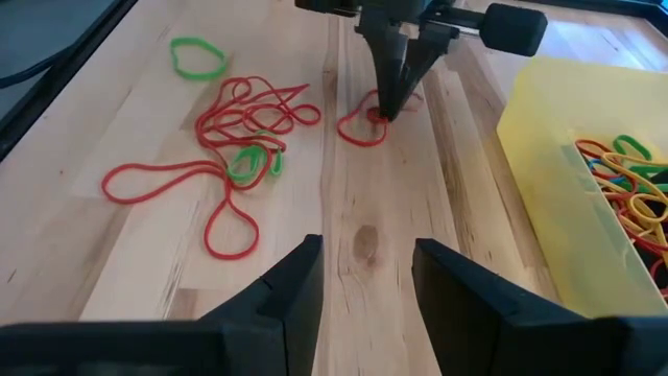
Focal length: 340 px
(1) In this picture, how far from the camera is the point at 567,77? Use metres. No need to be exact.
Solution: It's 0.29 metres away.
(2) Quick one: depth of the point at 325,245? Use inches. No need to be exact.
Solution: Around 9 inches.
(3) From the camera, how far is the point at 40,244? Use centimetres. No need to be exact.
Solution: Maybe 20 centimetres.
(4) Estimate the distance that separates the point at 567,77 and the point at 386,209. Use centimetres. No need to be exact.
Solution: Approximately 20 centimetres.
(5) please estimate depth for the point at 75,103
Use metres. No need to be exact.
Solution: Estimated at 0.27 metres.
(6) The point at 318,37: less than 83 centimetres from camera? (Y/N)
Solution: Y
